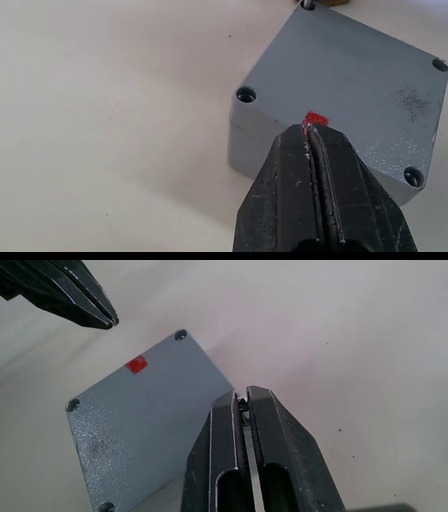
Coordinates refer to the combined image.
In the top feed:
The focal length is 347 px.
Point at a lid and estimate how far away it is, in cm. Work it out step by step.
Position in the image: (361, 87)
Opposite edges: (268, 48), (435, 131)
Size in pixels = sqrt((435 - 268)^2 + (131 - 48)^2) = 186 px
Actual size: about 7.4 cm
Depth = focal length * actual size / size in pixels = 347 * 7.4 / 186 = 13.8 cm
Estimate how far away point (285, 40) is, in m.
0.148
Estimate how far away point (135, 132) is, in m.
0.172
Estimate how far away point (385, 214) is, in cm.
6.3
